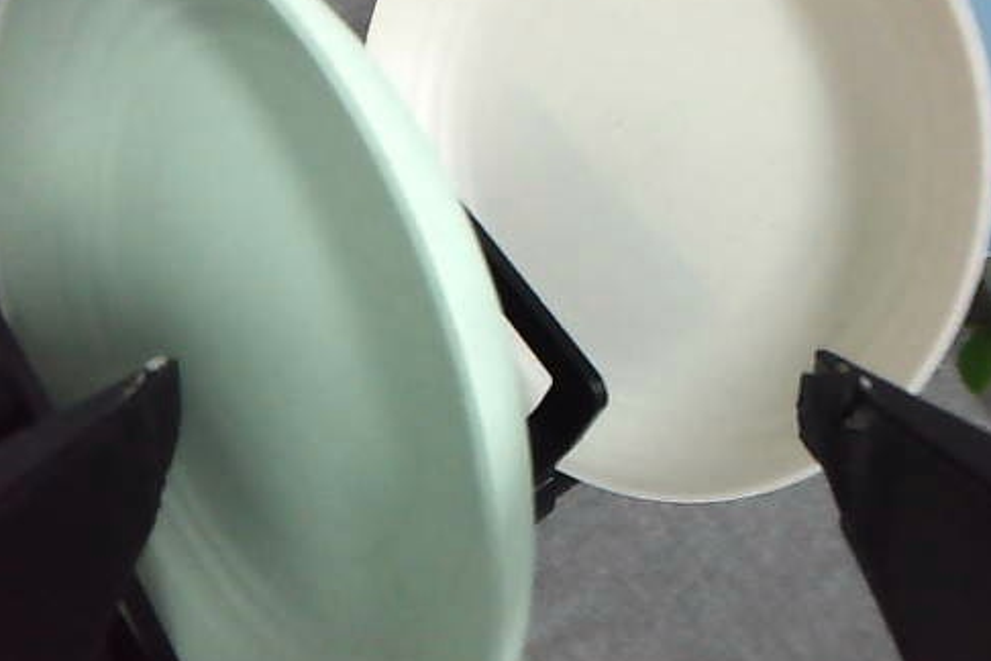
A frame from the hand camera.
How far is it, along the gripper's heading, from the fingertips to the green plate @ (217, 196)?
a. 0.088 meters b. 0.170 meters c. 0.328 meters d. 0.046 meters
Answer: a. 0.088 meters
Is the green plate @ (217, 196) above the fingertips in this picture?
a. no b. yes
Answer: b. yes
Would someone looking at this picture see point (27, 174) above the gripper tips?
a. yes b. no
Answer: a. yes
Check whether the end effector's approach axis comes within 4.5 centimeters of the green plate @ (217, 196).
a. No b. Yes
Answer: a. No
